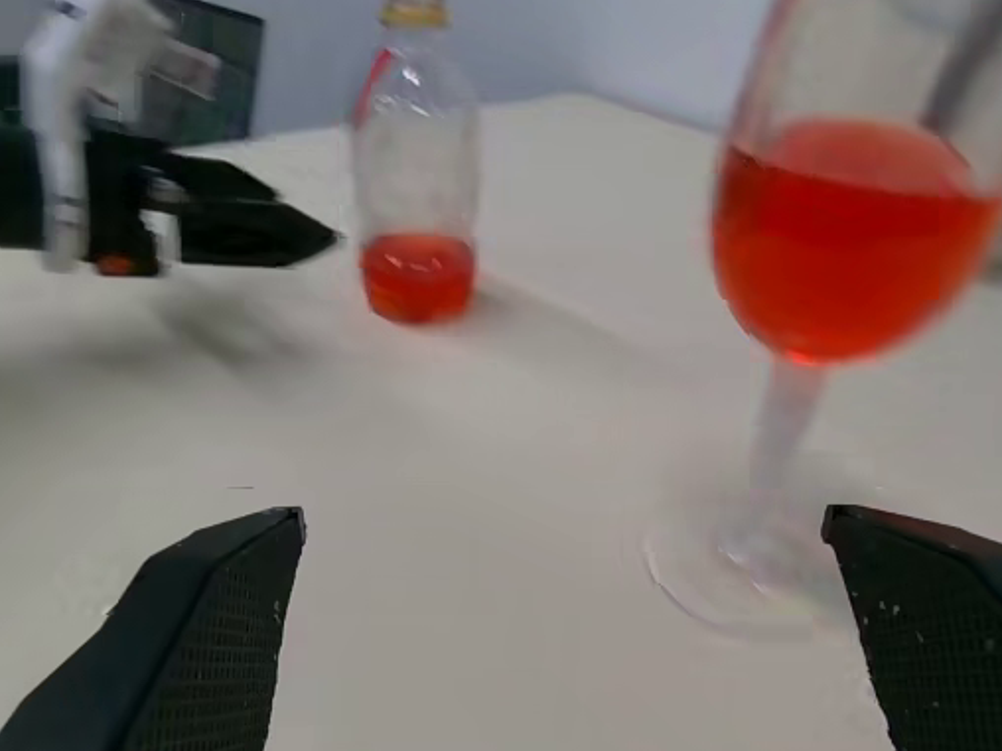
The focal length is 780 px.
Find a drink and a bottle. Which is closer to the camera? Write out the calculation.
Drink: at (421, 274), depth ≈ 39.9 cm
Bottle: at (415, 121), depth ≈ 35.1 cm
Comparison: 35.1 < 39.9
Closer to the camera: bottle
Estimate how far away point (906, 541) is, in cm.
8.5
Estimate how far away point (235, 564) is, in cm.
7.7
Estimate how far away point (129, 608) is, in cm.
7.1
